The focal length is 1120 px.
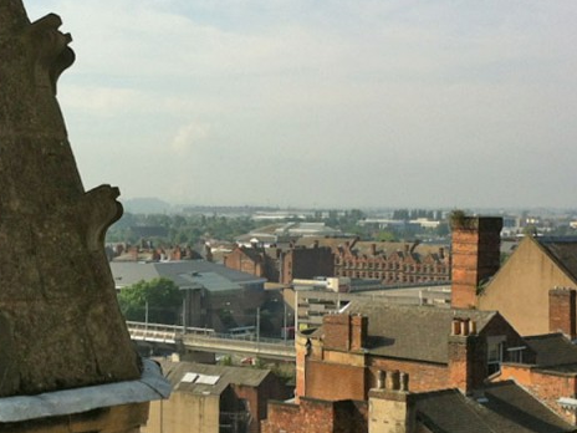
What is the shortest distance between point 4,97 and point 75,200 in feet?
1.73

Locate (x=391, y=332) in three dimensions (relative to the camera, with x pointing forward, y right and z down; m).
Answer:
(47.55, 4.29, 4.90)

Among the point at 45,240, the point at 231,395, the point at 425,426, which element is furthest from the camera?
the point at 231,395

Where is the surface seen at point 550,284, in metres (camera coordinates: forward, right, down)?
(52.10, 11.85, 3.11)

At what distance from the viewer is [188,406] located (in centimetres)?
6027

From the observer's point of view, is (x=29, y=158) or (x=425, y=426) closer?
(x=29, y=158)

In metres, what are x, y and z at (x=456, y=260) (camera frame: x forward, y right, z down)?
(56.19, 8.26, 2.20)

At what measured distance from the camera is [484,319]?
43.3 m

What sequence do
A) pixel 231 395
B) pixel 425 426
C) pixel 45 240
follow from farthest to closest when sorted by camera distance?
pixel 231 395 > pixel 425 426 > pixel 45 240

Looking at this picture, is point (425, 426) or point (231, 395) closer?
point (425, 426)

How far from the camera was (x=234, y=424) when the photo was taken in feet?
224

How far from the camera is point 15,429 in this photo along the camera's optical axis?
14.0 ft

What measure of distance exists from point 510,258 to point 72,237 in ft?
164

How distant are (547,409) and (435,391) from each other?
476 centimetres

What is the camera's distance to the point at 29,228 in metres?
4.56

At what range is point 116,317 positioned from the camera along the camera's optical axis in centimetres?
485

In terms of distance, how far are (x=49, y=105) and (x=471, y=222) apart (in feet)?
168

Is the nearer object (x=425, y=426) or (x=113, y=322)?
(x=113, y=322)

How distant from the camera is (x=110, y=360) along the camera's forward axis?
4701 millimetres

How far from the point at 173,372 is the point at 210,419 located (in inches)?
460

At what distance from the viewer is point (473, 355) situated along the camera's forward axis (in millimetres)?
35770

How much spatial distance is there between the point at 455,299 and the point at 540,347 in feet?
30.6

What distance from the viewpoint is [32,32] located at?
487 centimetres
